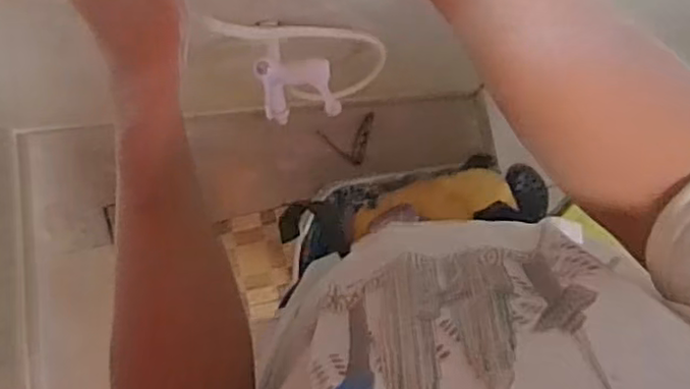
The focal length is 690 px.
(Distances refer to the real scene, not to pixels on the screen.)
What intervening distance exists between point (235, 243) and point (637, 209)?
1481 mm

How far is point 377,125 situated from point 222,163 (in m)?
0.408

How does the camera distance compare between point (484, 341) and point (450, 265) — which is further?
point (450, 265)

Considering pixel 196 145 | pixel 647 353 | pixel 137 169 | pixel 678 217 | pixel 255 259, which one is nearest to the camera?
pixel 647 353

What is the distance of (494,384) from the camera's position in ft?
0.963

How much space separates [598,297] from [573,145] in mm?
88

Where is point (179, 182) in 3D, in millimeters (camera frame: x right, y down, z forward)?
(-104, -7, 434)

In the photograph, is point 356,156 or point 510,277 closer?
point 510,277

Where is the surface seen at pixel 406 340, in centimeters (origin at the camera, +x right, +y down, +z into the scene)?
(3.3, 7.9, 37.1)

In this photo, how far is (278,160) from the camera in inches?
69.18

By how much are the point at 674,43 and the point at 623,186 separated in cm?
143.7

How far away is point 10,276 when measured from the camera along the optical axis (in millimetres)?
1785

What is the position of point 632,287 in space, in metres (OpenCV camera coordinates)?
(0.134, 0.043, 0.320)

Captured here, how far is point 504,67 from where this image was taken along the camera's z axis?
37.0cm

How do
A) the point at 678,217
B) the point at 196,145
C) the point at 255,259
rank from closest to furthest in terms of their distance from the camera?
the point at 678,217 → the point at 196,145 → the point at 255,259

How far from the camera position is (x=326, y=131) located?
177.8 centimetres

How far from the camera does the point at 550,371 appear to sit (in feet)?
0.928

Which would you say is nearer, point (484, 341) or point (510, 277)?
point (484, 341)

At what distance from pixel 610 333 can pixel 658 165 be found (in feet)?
0.352

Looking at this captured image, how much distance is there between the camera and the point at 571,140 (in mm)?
367

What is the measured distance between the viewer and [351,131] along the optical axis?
5.832 ft

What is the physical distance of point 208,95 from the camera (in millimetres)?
1616

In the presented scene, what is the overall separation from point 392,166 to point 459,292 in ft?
4.688
